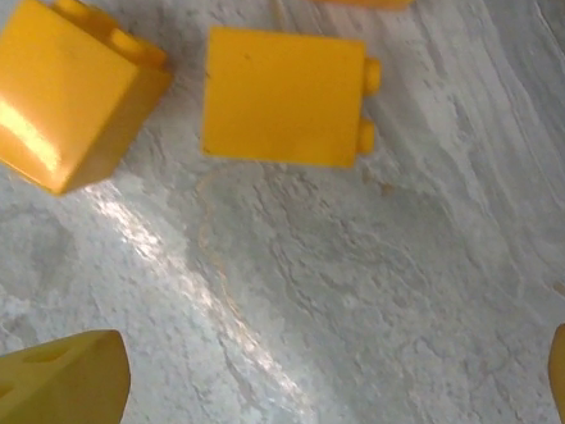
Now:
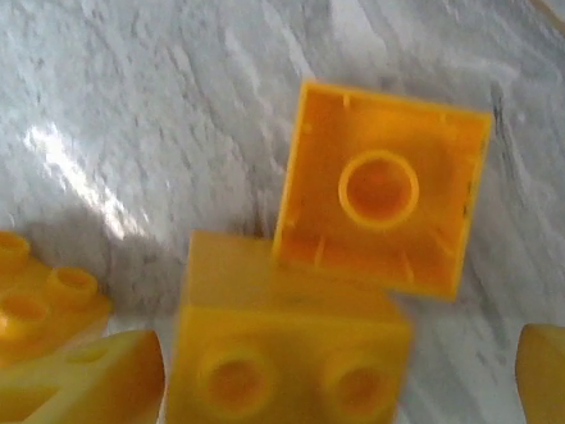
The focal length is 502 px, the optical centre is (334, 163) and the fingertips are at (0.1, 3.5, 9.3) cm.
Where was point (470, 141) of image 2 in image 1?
out of view
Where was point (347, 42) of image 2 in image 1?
out of view
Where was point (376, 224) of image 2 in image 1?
out of view
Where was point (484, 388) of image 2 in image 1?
[430, 106]
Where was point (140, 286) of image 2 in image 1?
[185, 33]
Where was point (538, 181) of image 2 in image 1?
out of view
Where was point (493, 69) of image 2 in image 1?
out of view
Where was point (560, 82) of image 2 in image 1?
out of view
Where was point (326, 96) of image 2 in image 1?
out of view
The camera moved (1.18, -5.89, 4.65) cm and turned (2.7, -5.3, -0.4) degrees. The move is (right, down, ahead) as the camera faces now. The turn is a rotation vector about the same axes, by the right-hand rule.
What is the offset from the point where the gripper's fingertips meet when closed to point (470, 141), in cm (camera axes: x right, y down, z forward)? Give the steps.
Match in image 1: out of view, so can't triangulate
Depth ~ 8.7 cm
Right of the camera = (x - centre x) * depth / focal length = (470 - 334) * 8.7 / 502 = 2.4 cm
Down from the camera = (y - centre y) * depth / focal length = (141 - 163) * 8.7 / 502 = -0.4 cm
From the fingertips = (right, down, depth) - fingertips = (2.4, -0.4, 8.7) - (0.1, 3.5, 9.3) = (2.3, -3.9, -0.6) cm
Between the fingers? no
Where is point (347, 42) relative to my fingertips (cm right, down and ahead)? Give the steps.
Match in image 1: out of view, so can't triangulate
Depth ~ 10.3 cm
Right of the camera = (x - centre x) * depth / focal length = (347 - 334) * 10.3 / 502 = 0.3 cm
Down from the camera = (y - centre y) * depth / focal length = (42 - 163) * 10.3 / 502 = -2.5 cm
From the fingertips = (right, down, depth) - fingertips = (0.3, -2.5, 10.3) - (0.1, 3.5, 9.3) = (0.2, -6.0, 1.0) cm
Between the fingers? no
